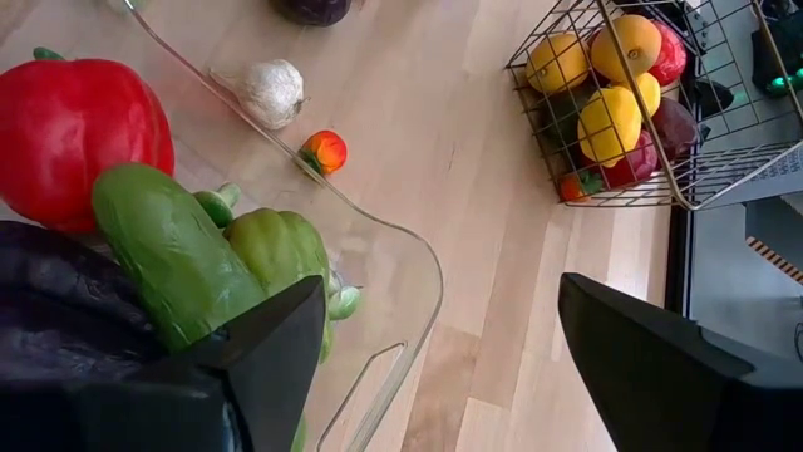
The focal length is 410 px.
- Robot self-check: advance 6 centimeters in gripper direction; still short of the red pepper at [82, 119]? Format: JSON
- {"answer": true}
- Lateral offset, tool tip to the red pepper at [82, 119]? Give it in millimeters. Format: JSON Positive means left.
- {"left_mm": 161}
